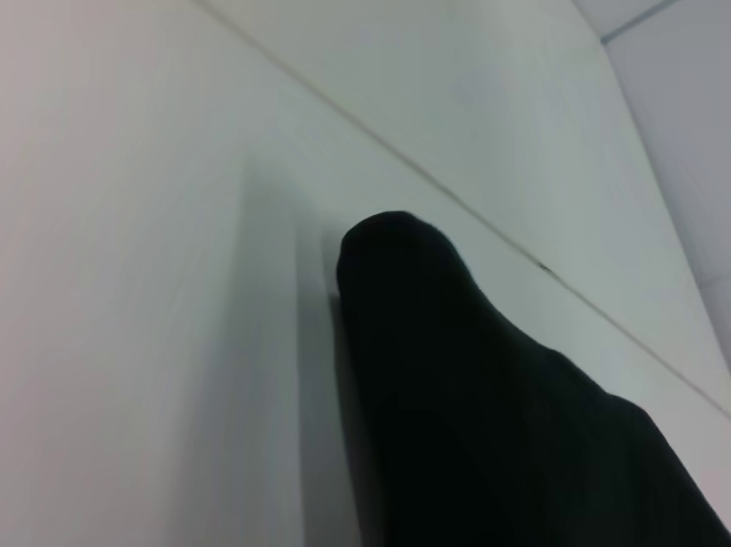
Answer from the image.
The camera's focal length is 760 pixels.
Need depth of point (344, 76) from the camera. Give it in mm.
Approx. 359 mm
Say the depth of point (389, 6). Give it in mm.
Approx. 447 mm
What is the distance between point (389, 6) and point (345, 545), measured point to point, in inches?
Approx. 12.8 in
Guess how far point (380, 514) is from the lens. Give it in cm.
Approx. 24.1 cm
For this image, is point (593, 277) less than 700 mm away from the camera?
Yes
